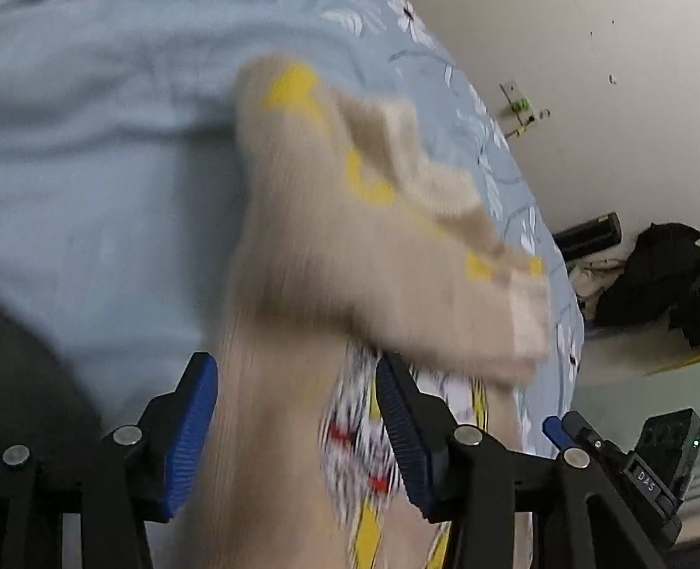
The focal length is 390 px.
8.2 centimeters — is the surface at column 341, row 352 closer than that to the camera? Nope
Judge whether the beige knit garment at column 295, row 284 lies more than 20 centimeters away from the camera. Nope
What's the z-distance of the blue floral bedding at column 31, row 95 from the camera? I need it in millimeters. Around 122 millimeters.
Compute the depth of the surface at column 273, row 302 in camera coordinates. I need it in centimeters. That's 15.2 centimeters.
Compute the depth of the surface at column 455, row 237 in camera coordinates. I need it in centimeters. I'd estimate 28.6 centimeters.
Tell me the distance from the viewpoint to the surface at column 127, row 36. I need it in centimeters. 14.7 centimeters, roughly.
